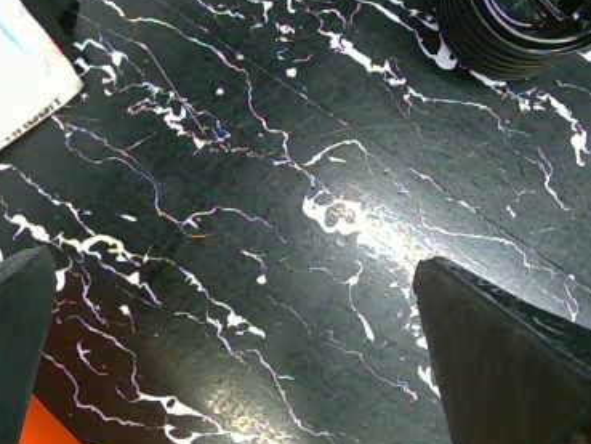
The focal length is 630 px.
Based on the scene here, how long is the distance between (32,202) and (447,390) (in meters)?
0.34

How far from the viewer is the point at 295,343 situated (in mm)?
402

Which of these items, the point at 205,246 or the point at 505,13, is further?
the point at 205,246

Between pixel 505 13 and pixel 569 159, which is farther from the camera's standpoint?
pixel 569 159

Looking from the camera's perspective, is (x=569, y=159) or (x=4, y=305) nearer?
(x=4, y=305)

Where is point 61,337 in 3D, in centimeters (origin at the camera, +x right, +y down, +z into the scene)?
(-15.2, 7.5, 39.9)

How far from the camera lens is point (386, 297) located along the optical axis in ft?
1.33

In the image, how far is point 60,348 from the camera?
0.40 m

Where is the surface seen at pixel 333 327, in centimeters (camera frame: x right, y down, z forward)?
(2.3, 6.6, 40.3)

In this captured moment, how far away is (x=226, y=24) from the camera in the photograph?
0.41 m

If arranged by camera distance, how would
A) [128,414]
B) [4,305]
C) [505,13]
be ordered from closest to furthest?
[4,305] < [505,13] < [128,414]

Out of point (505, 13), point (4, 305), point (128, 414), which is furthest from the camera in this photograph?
point (128, 414)

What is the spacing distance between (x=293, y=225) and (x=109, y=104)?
0.482ft

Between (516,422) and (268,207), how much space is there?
0.31 m

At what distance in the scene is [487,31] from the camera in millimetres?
334

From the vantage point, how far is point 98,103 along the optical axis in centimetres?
40.7

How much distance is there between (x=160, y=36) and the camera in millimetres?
410

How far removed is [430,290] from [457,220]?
0.888 ft

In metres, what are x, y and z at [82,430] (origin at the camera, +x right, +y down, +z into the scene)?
(-0.137, 0.133, 0.397)

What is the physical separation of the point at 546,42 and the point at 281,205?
180mm

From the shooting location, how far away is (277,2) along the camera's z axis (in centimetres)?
41.2

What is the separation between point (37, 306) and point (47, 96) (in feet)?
0.97

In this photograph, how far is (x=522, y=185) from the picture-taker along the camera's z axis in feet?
1.34
